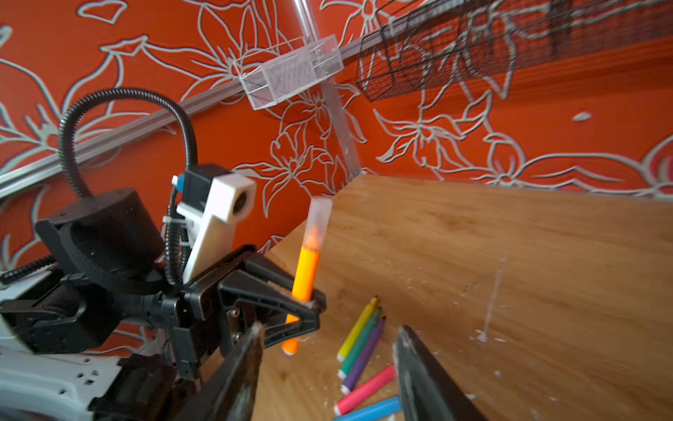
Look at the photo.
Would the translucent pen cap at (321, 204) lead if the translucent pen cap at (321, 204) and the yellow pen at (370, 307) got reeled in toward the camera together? yes
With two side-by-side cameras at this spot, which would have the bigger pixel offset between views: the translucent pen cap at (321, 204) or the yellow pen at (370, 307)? the translucent pen cap
